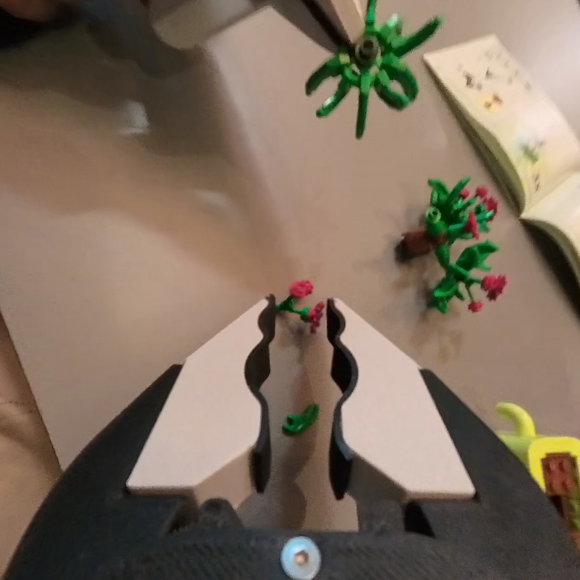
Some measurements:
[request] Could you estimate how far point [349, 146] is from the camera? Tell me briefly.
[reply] Maybe 207 millimetres.
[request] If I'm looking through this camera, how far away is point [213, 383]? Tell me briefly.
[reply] 86 millimetres from the camera.
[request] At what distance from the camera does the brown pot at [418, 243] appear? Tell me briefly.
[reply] Maybe 183 millimetres.
